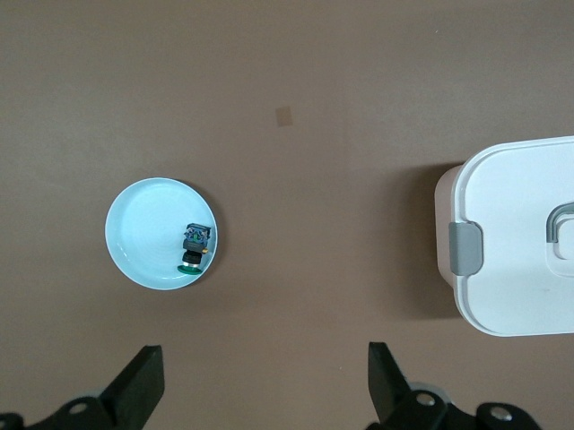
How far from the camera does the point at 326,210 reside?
1.849ft

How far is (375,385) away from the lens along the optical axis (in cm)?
13.6

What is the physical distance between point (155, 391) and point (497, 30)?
0.637 metres

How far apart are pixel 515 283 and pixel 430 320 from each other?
19.6cm

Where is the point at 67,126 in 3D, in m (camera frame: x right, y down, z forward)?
(-0.363, -0.151, 0.563)

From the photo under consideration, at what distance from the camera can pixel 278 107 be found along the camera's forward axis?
54.6 centimetres

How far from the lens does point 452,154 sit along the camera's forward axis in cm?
54.5

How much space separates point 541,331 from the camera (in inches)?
16.40

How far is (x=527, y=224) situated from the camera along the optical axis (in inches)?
15.78

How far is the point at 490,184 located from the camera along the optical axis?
0.396 m

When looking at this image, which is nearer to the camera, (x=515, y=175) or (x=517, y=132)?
(x=515, y=175)

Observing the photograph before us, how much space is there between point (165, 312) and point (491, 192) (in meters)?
0.523

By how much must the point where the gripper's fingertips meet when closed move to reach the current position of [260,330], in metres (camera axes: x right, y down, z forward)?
(-0.040, 0.128, 0.428)

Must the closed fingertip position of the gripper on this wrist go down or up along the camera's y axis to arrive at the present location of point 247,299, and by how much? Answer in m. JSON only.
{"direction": "down", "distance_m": 0.074}

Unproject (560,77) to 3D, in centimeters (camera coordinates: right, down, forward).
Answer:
(41.1, -21.6, 52.5)

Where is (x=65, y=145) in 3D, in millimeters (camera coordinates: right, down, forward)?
(-370, -121, 566)

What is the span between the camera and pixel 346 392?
600mm

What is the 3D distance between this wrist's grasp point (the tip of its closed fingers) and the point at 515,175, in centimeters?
37.1

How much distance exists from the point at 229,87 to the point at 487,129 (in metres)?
0.409

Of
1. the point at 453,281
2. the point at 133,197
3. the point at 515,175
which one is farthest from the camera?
the point at 133,197

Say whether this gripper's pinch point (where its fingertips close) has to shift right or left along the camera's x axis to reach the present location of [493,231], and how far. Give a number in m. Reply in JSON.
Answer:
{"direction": "right", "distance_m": 0.248}

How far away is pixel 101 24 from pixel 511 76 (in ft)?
2.104

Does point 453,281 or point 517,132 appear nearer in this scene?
point 453,281

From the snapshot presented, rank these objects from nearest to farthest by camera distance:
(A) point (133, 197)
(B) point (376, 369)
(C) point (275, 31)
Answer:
(B) point (376, 369) < (C) point (275, 31) < (A) point (133, 197)

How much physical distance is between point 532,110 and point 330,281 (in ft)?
1.353

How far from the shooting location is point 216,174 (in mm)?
563
